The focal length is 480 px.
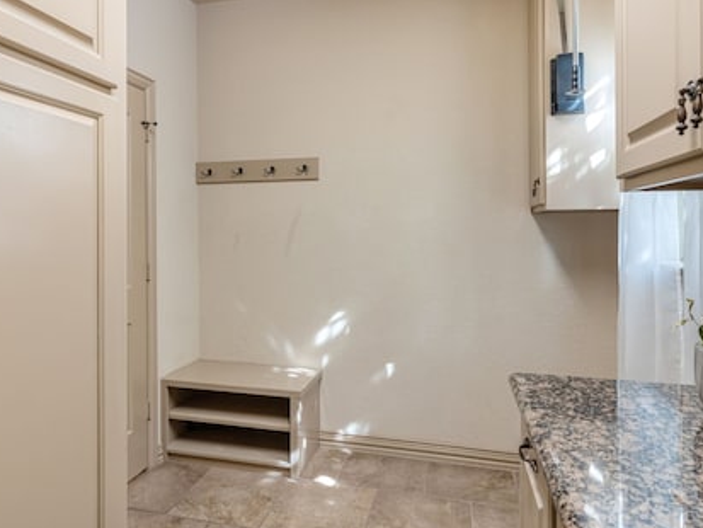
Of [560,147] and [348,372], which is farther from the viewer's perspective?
[348,372]

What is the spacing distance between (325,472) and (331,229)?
135cm

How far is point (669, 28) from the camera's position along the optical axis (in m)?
0.94

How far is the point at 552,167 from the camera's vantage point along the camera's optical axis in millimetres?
2244

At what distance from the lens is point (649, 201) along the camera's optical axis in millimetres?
2030

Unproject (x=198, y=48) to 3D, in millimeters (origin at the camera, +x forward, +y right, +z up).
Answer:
(3000, -985, 1379)

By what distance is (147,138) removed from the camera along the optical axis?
254 centimetres

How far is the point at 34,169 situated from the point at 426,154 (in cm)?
217

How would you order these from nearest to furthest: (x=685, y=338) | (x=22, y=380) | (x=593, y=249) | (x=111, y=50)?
(x=22, y=380) → (x=111, y=50) → (x=685, y=338) → (x=593, y=249)

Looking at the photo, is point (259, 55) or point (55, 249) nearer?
point (55, 249)

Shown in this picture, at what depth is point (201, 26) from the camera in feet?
9.81

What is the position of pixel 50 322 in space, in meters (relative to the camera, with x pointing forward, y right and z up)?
(0.94, -0.61, -0.12)

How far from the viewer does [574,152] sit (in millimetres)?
2225

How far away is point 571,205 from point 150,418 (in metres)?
2.40

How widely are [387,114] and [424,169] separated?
0.38 m

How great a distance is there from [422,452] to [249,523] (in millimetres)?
1088

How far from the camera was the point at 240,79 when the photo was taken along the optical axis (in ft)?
9.65

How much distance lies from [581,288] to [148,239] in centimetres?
234

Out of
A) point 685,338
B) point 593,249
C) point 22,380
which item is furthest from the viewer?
point 593,249

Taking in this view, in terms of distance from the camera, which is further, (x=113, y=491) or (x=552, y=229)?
(x=552, y=229)

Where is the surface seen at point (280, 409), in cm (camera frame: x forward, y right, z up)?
(278, -42, -84)

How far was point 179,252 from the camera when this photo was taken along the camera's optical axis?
285 centimetres

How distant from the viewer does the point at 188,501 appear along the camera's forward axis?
2.30m
